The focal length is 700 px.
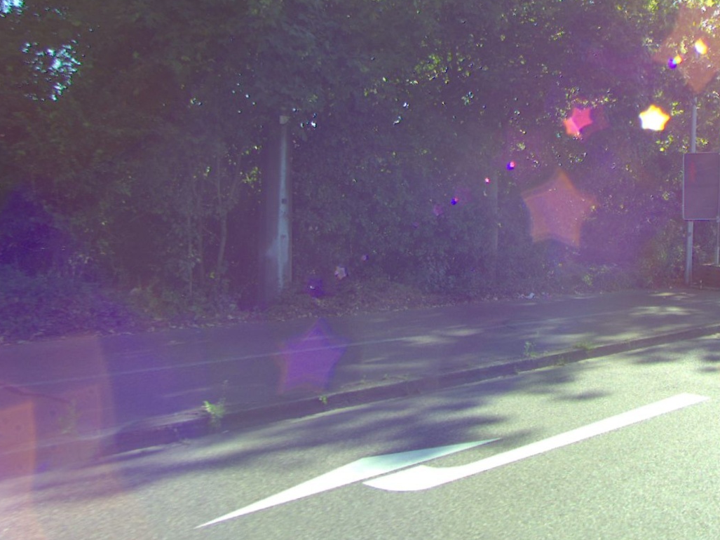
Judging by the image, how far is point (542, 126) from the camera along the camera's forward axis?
1336cm

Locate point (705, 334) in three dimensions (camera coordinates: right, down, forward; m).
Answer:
(5.14, 0.92, 10.21)

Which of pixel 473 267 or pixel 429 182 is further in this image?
pixel 473 267

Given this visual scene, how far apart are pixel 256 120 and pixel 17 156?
298cm

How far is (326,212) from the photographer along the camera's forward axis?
10867 millimetres

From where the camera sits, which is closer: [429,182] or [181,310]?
[181,310]

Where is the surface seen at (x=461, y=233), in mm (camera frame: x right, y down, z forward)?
(1918, -656, 13034)

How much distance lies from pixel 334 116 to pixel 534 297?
17.1ft

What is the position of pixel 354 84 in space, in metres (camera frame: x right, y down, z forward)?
(-0.08, -2.56, 9.87)

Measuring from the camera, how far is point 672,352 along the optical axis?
8658mm

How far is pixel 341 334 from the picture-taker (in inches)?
345

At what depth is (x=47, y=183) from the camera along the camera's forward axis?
336 inches

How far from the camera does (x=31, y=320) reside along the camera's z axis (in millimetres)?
8112

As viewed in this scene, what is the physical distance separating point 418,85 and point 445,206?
2653mm

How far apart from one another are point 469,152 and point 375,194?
191cm

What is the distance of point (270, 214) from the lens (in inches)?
413

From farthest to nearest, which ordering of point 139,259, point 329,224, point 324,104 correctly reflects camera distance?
point 139,259, point 329,224, point 324,104

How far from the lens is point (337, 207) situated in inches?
431

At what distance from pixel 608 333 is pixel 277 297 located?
187 inches

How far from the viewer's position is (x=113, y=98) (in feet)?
27.4

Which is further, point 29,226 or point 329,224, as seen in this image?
point 329,224

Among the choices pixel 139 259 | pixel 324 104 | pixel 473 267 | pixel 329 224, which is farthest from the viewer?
pixel 473 267

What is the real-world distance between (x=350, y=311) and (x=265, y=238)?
167cm
